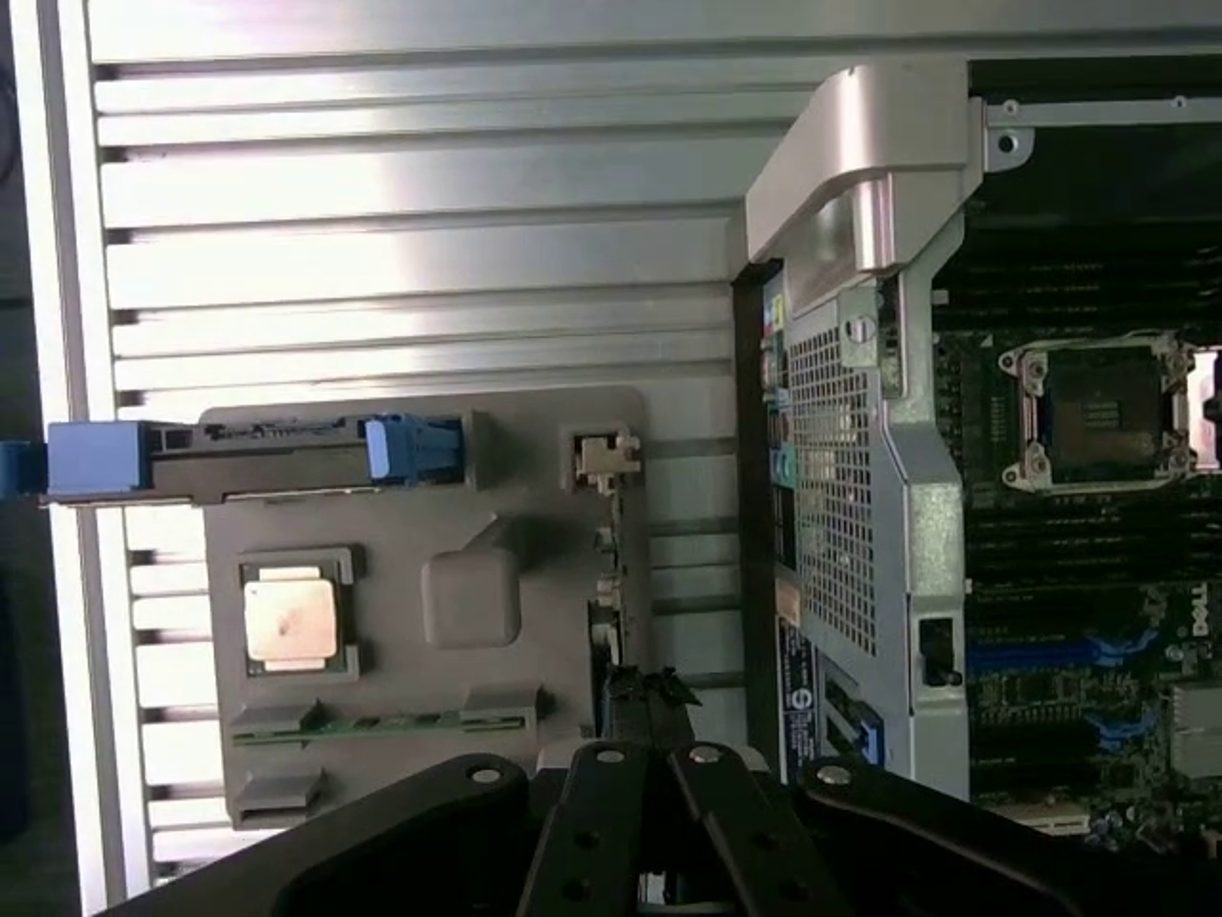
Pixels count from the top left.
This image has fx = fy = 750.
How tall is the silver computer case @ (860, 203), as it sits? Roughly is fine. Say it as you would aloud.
seventeen centimetres

